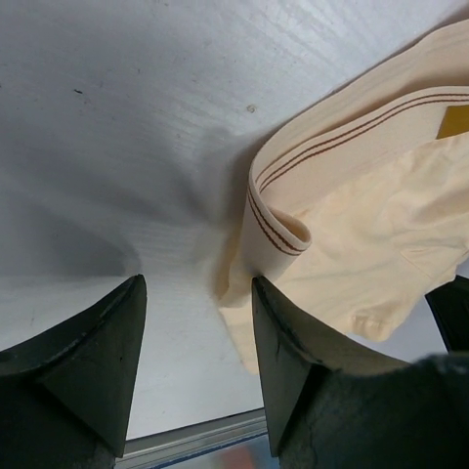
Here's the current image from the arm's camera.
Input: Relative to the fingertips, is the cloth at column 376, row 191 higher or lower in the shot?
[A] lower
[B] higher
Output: [B]
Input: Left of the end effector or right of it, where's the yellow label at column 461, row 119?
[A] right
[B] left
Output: [A]
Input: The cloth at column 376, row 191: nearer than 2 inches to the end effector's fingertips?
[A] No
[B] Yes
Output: [A]
